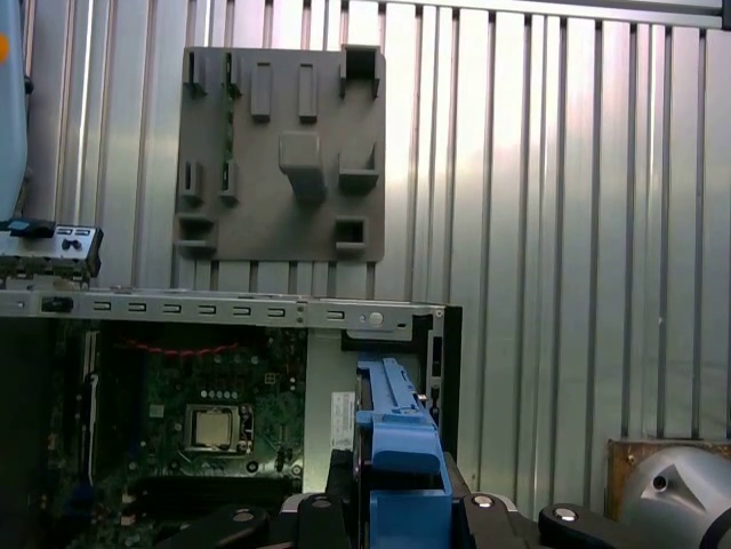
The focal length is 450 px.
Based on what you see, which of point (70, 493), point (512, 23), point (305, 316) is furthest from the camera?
point (512, 23)

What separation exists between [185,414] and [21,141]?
0.295 metres

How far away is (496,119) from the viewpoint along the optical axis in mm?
481

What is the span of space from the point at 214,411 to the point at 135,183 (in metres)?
0.241

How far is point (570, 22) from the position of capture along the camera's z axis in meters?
0.489

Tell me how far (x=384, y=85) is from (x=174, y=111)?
0.217 metres

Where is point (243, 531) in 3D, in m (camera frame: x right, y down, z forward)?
(-0.026, 0.053, 0.095)

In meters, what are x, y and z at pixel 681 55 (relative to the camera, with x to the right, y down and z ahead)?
(0.350, -0.249, 0.495)

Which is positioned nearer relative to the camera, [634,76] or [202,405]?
[202,405]

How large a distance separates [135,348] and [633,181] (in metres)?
0.536

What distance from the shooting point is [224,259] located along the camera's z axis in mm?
451

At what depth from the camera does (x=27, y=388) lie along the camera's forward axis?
1.316 ft

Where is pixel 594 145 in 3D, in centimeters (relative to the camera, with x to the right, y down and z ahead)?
(24.9, -14.6, 48.7)

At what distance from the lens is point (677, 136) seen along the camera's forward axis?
0.493m

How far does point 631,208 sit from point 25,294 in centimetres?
55.0

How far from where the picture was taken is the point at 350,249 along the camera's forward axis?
429 millimetres

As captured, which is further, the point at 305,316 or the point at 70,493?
the point at 70,493

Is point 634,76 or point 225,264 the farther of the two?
point 634,76

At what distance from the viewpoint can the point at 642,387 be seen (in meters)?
0.481

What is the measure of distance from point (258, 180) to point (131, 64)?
178 millimetres

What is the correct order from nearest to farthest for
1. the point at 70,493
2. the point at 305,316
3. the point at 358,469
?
the point at 358,469 < the point at 305,316 < the point at 70,493

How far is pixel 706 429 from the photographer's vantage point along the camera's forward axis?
1.588 feet

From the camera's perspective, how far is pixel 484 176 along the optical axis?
1.571 ft
